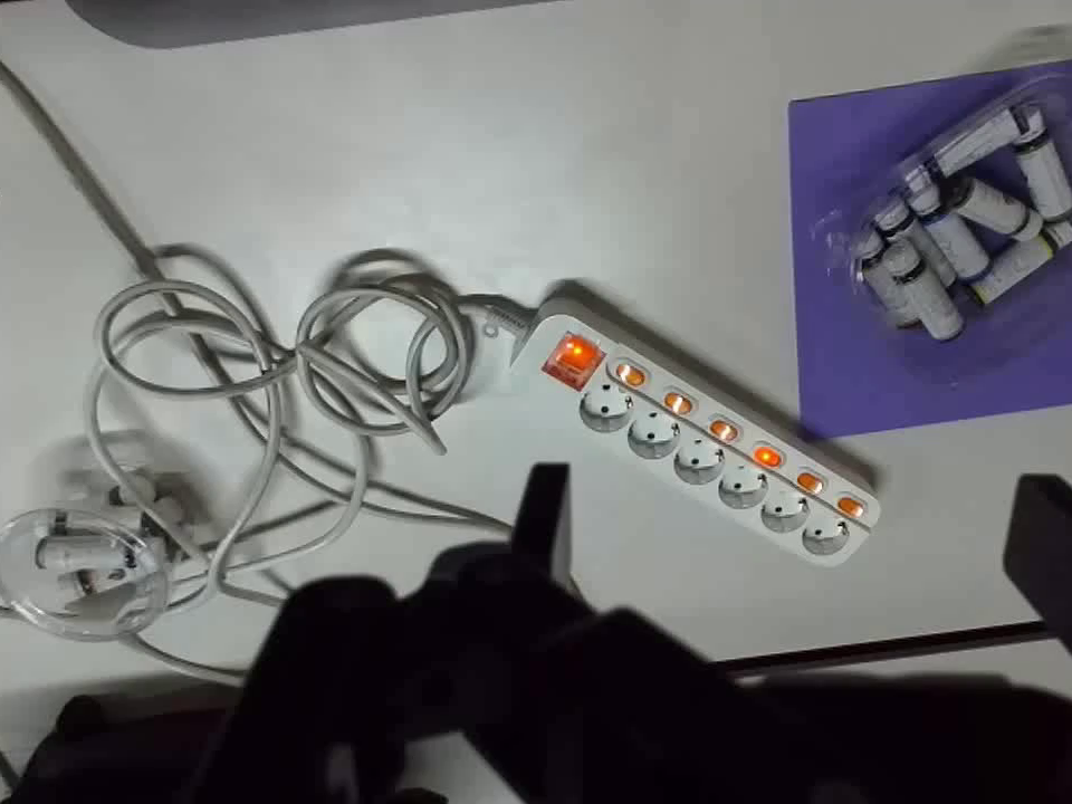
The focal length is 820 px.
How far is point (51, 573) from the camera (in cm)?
59.6
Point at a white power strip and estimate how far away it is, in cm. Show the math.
Pixel: (673, 426)
Edge pixels: (667, 485), (721, 392)
Size in the image = sqrt((721 - 667)^2 + (485 - 392)^2) = 108 px
Actual size ≈ 8.4 cm
Depth = focal length * actual size / size in the image = 820 * 8.4 / 108 = 63.8 cm
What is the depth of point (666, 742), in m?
0.079
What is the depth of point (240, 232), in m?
0.558
